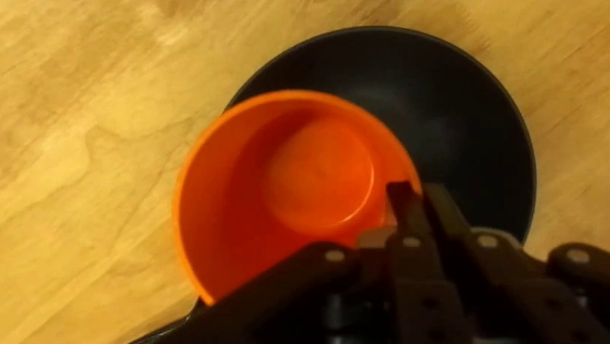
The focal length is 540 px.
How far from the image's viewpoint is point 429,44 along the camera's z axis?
0.855 ft

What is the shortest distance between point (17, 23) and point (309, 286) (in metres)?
0.28

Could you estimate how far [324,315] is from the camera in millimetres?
120

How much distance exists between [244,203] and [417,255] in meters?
0.11

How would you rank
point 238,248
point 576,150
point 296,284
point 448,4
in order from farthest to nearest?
point 576,150, point 448,4, point 238,248, point 296,284

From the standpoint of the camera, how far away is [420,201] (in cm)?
15.5

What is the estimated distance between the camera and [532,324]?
0.09 meters

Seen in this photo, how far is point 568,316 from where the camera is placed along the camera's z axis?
93 millimetres

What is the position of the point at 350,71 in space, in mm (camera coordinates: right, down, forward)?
(26, -57, 306)

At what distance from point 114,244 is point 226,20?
154 mm

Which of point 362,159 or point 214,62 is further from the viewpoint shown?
point 214,62

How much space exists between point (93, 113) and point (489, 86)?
223 millimetres

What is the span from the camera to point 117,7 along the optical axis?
0.31 meters

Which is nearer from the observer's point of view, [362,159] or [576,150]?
[362,159]

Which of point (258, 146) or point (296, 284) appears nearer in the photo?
point (296, 284)

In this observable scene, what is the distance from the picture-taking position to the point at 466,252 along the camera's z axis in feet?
0.42

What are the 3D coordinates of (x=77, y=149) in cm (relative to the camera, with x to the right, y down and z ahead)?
(-13.5, -1.4, 32.8)

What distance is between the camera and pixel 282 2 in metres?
0.31

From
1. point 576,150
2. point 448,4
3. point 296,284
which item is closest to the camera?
point 296,284

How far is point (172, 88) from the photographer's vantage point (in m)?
0.32

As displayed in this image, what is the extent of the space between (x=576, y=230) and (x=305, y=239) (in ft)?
0.69

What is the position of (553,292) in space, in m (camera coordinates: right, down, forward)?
(0.046, 0.022, 0.100)

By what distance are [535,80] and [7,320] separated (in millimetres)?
361
